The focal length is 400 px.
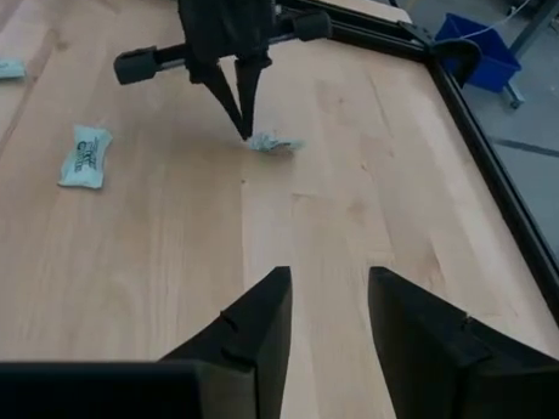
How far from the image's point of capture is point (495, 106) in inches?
97.18

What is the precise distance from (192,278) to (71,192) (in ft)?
0.379

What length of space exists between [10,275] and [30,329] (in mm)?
41

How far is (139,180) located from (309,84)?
25.8 cm

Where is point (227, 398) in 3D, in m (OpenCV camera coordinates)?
(-0.006, 0.021, 0.042)

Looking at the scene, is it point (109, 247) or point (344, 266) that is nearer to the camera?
point (109, 247)

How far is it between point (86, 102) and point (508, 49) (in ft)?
9.098

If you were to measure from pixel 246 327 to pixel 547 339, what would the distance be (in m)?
0.387

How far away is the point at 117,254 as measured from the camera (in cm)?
28.3

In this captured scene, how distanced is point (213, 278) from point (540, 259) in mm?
330

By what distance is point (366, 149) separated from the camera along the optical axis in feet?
1.447

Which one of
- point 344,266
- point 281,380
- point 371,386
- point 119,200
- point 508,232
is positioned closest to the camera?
point 281,380

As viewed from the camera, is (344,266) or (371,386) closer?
(371,386)

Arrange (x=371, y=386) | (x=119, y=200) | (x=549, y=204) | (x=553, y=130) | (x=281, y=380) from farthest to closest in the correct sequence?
(x=553, y=130), (x=549, y=204), (x=119, y=200), (x=371, y=386), (x=281, y=380)

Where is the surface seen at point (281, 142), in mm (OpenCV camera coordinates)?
(2, -68, 403)

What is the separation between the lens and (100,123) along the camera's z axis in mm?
353

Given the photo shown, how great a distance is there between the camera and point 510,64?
239.6 centimetres

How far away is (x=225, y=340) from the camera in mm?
64

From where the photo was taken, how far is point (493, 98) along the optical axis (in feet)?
8.278

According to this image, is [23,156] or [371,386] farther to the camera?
[23,156]

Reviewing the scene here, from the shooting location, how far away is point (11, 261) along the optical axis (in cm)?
25.9

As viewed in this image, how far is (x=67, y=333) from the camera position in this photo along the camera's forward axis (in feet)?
0.795

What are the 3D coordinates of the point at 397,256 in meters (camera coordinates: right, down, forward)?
(0.109, 0.044, 0.357)
